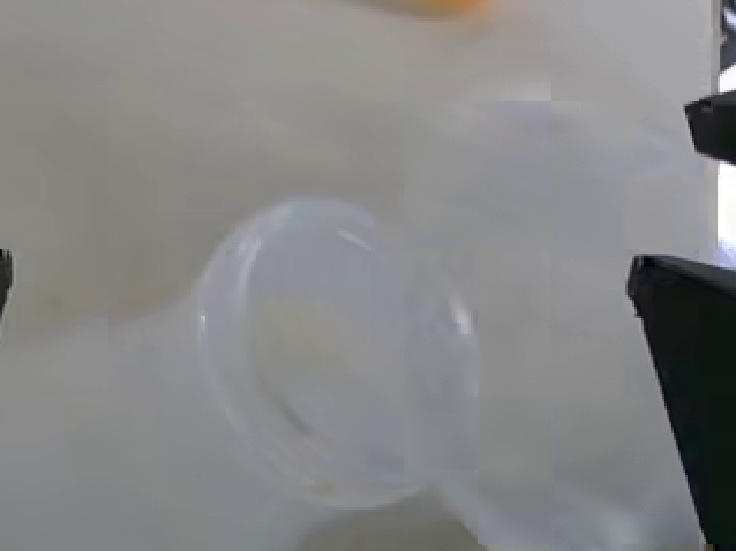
Is the distance from the camera to the point at x=725, y=545 smaller than the distance from the camera to the point at x=444, y=28? Answer yes or no.
Answer: yes
Judging by depth only, is the point at x=481, y=5 nearer to the viewer than the point at x=697, y=340? Answer yes or no.
Answer: no
Where along the depth axis is the point at x=721, y=429, counting from the camera (cm)? No need to be exact.
Answer: 9 cm
For this image, determine the depth of the point at x=677, y=383. (in cm) No need to be exact.
Answer: 10 cm
Could you estimate how far the point at x=476, y=10 is from the camera (cm)? No need to be exact.
Answer: 44 cm
Let me check the distance from the point at x=481, y=5 to the point at x=725, y=545. (in cm) No need to be exact.
Answer: 39 cm
